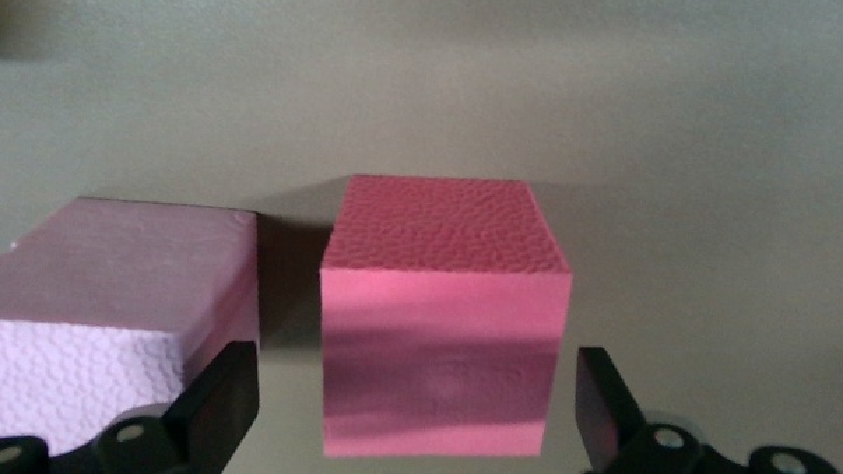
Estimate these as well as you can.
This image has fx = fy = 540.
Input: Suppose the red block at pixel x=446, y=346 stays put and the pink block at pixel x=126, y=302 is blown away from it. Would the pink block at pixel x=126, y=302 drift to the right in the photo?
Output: no
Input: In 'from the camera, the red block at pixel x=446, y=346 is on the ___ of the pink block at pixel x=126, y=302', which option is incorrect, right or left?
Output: left
